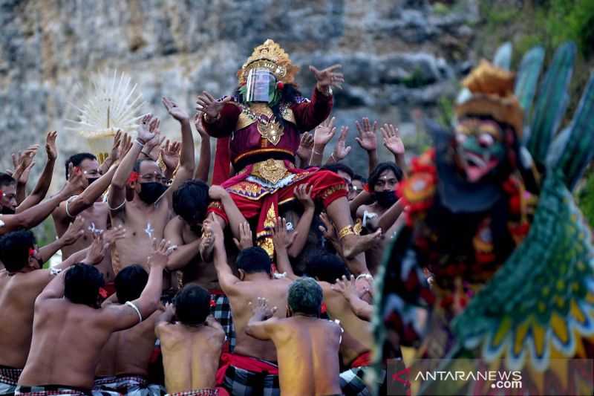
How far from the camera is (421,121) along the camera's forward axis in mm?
8560

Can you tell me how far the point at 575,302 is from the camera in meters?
8.87

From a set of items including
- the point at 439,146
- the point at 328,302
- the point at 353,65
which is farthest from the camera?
the point at 353,65

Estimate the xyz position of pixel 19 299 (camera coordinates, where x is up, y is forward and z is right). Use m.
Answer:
(-0.67, 13.83, -1.83)

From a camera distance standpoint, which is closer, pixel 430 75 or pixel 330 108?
pixel 330 108

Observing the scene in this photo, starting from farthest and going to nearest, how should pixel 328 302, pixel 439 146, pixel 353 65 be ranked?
pixel 353 65 → pixel 328 302 → pixel 439 146

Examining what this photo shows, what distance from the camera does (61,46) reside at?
4144 centimetres

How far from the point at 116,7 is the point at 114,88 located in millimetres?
21117

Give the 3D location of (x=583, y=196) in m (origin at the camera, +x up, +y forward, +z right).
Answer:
(0.02, 27.54, 3.77)

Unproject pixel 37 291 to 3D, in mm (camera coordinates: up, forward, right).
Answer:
(-619, 13865, -1718)

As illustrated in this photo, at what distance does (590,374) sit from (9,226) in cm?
728

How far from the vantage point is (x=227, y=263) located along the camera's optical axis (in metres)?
14.7

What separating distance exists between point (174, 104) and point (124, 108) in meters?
2.82

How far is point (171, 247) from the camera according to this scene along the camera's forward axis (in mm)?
13822

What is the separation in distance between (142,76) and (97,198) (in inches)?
923

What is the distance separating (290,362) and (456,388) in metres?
3.37

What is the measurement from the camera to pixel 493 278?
838 cm

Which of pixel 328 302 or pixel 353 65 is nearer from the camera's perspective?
pixel 328 302

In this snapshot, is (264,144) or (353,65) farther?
(353,65)

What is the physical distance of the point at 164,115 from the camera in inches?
1506

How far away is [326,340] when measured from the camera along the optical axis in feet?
40.9

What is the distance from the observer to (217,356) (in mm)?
12994

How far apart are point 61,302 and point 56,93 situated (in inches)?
1137
